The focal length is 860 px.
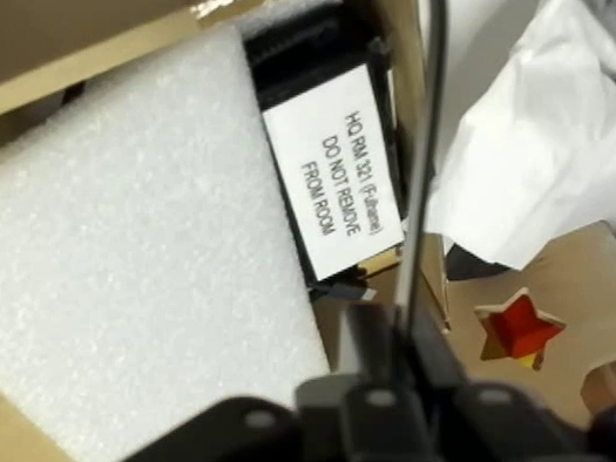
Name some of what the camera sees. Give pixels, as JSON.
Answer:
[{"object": "cake spatula", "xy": [434, 65]}]

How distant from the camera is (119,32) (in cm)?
21.0

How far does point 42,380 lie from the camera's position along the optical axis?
0.27 m

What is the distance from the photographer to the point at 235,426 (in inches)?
4.55

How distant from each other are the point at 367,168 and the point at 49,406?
0.14 m

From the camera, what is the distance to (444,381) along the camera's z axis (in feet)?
0.45

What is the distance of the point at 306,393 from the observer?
14.7cm

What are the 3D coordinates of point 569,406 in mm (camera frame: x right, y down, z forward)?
(129, 88, 439)

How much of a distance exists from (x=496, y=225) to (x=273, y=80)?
0.13 metres

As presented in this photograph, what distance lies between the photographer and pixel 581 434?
0.427ft

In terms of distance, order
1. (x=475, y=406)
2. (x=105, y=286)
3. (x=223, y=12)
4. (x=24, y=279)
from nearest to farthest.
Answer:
(x=475, y=406)
(x=223, y=12)
(x=24, y=279)
(x=105, y=286)

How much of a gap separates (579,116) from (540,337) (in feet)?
0.54

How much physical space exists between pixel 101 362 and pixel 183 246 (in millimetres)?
52

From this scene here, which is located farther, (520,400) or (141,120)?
(141,120)

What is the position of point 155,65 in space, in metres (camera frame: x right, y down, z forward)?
(-0.039, -0.042, 0.219)

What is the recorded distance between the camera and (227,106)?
24.0 cm

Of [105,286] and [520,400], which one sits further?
[105,286]

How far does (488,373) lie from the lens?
45.5 cm
